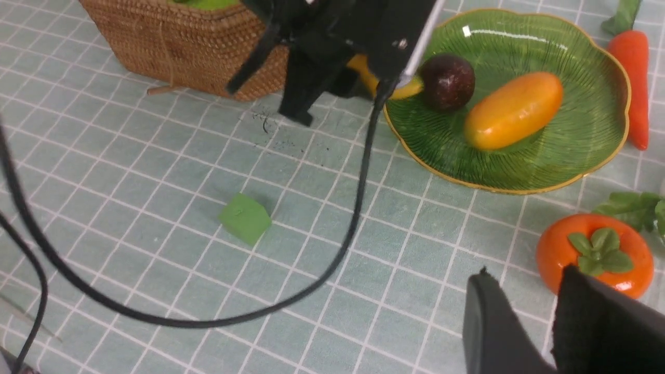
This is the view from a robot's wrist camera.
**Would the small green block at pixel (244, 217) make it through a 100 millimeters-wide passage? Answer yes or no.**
Yes

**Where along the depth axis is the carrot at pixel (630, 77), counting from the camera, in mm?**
The camera is 501 millimeters from the carrot at pixel (630, 77).

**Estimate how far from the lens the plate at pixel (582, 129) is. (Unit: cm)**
The plate at pixel (582, 129) sits about 50.6 centimeters away.

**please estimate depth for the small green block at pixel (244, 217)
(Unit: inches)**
Close to 18.6 inches.

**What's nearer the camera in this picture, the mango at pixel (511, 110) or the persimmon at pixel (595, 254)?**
I'd say the persimmon.

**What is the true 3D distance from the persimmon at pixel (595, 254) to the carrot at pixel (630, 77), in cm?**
My estimate is 22.8 centimeters.

